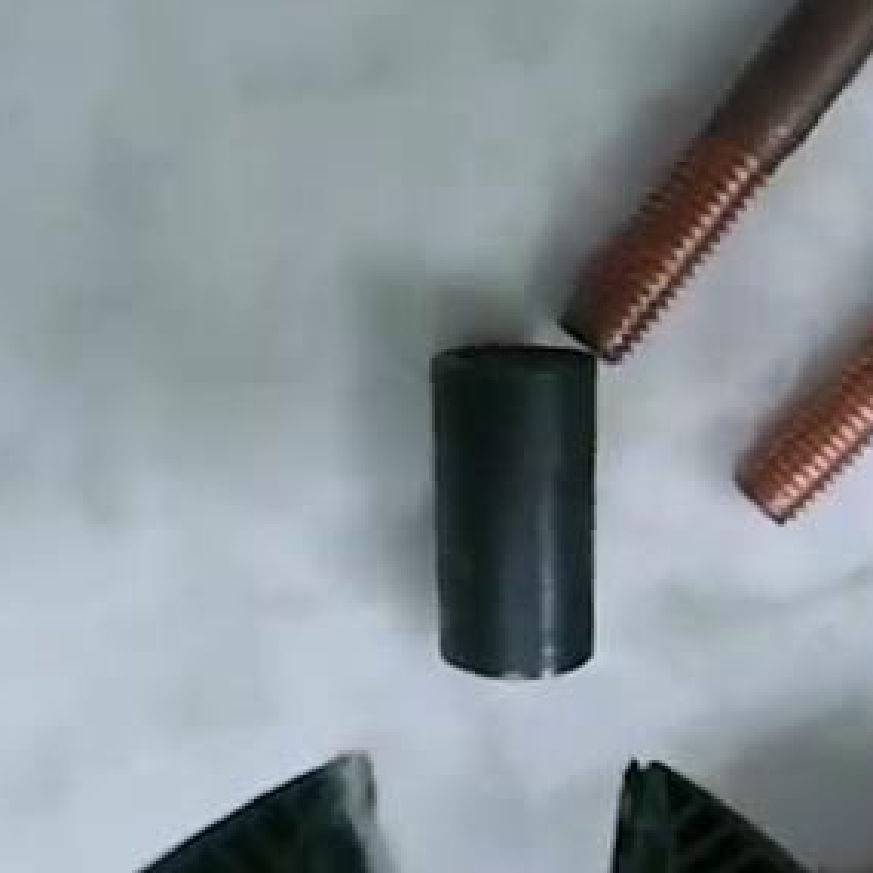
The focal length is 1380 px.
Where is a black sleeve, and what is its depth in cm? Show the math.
Location: (519, 510)
Opposite edges: (508, 678), (515, 347)
Apparent size = √((515 - 508)² + (678 - 347)²) = 331 px
True size ≈ 3.7 cm
Depth = focal length · true size / apparent size = 1380 · 3.7 / 331 = 15.4 cm
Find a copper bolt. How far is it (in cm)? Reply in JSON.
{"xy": [810, 105], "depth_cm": 15.6}
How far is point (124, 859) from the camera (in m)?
0.169
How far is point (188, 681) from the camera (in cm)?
16.5
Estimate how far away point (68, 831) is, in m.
0.166
